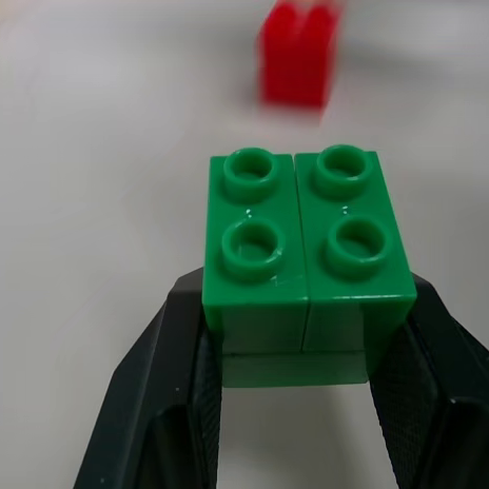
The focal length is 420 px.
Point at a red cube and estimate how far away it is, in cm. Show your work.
Position in the image: (297, 37)
Edges: (259, 47), (333, 56)
Size in the image = √((333 − 259)² + (56 − 47)²) = 75 px
Real size ≈ 3.2 cm
Depth = focal length × real size / size in the image = 420 × 3.2 / 75 = 17.9 cm
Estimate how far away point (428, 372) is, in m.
0.06
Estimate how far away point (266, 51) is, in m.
0.18
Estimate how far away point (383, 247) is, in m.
0.07
